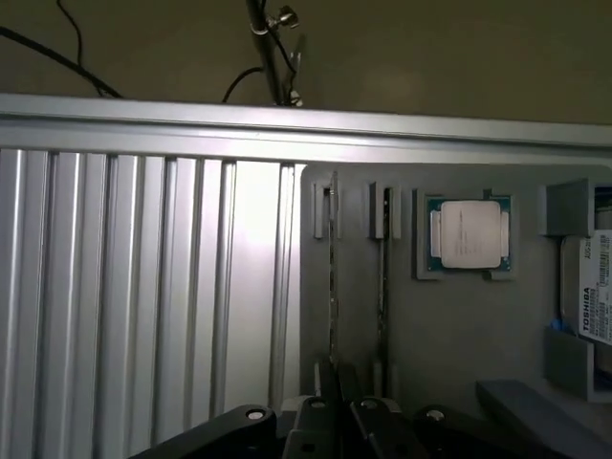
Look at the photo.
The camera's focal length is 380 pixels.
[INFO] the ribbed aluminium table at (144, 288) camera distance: 250 mm
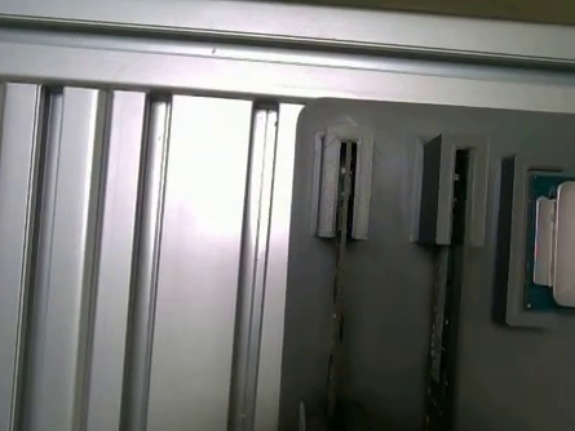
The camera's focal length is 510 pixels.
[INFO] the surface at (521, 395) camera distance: 172 mm
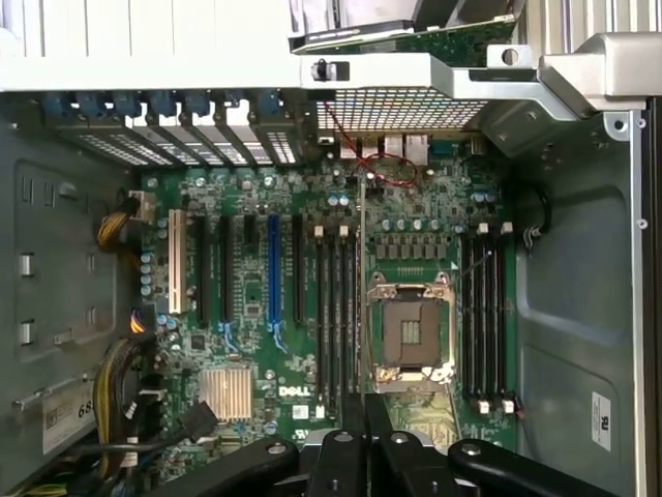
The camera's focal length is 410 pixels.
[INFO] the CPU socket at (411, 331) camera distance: 352 mm
